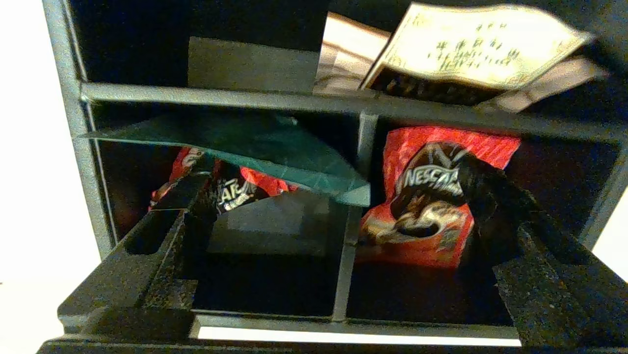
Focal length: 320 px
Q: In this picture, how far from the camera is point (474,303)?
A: 17.3 cm
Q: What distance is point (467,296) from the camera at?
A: 17.6 cm
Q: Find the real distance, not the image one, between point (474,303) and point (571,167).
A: 8.6 cm
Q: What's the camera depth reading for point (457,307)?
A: 17.1 cm
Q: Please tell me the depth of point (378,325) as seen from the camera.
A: 16.1 cm
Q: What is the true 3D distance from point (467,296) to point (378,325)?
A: 5.7 cm
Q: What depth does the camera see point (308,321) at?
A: 16.4 cm
